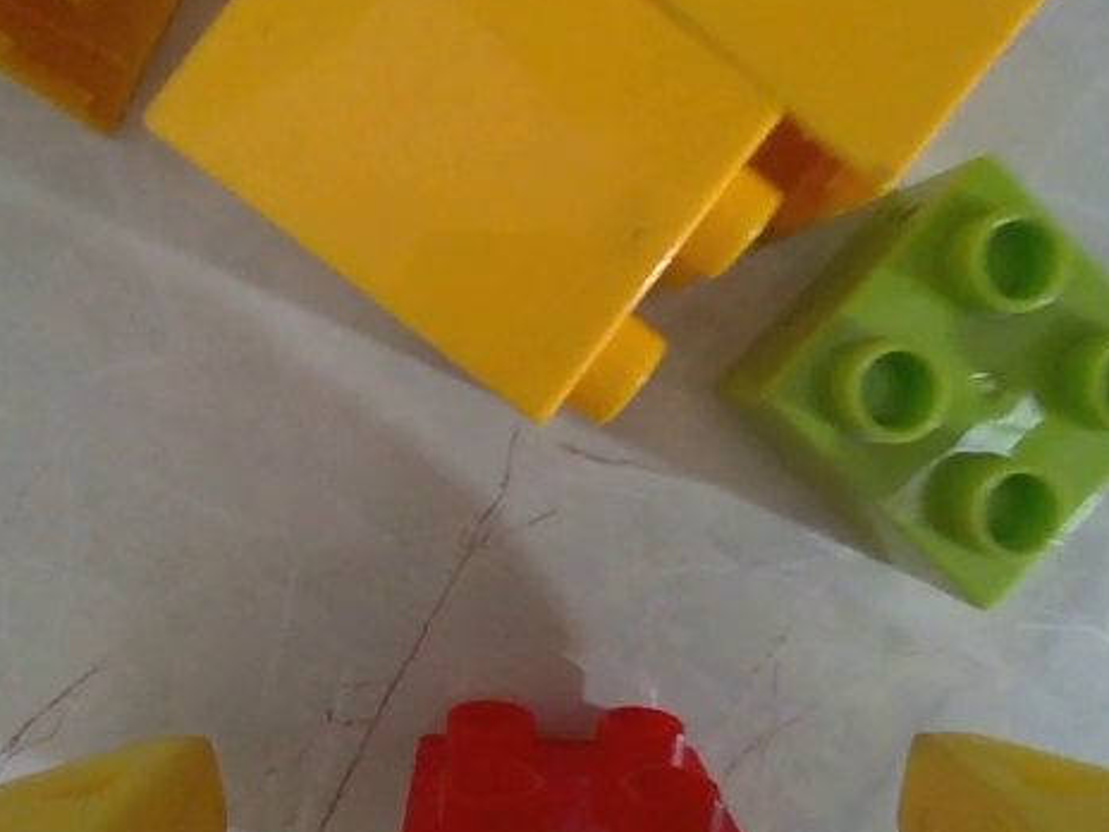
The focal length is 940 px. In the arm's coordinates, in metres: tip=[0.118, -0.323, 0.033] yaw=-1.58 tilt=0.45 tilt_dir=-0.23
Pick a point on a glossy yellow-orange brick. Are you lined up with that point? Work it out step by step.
Glossy yellow-orange brick: pixel (436, 87)
Spot straight below the gripper: (560, 786)
Error right in the picture ≈ -0.012 m
Error up in the picture ≈ 0.061 m
Picture right, in the arm's axes = (cos(yaw), sin(yaw)) = (cos(-1.58), sin(-1.58)) = (-0.009, -1.000)
Picture up, in the arm's axes = (-sin(yaw), cos(yaw)) = (1.000, -0.009)
Move = error right × picture right + error up × picture up = -0.012 × (-0.009, -1.000) + 0.061 × (1.000, -0.009) = (0.061, 0.011) m
Target = tip + move = (0.118, -0.323) + (0.061, 0.011) = (0.179, -0.312) m
Length of the move = √(0.061² + 0.011²) = 0.062 m
Lined up (within 0.02 m)? 0.062 ≥ 0.02, so no
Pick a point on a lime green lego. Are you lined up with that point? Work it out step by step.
Lime green lego: pixel (962, 381)
Spot straight below the gripper: (560, 786)
Error right in the picture ≈ 0.037 m
Error up in the picture ≈ 0.039 m
Picture right, in the arm's axes = (cos(yaw), sin(yaw)) = (cos(-1.58), sin(-1.58)) = (-0.009, -1.000)
Picture up, in the arm's axes = (-sin(yaw), cos(yaw)) = (1.000, -0.009)
Move = error right × picture right + error up × picture up = 0.037 × (-0.009, -1.000) + 0.039 × (1.000, -0.009) = (0.039, -0.037) m
Target = tip + move = (0.118, -0.323) + (0.039, -0.037) = (0.157, -0.360) m
Length of the move = √(0.039² + (-0.037)²) = 0.054 m
Lined up (within 0.02 m)? 0.054 ≥ 0.02, so no
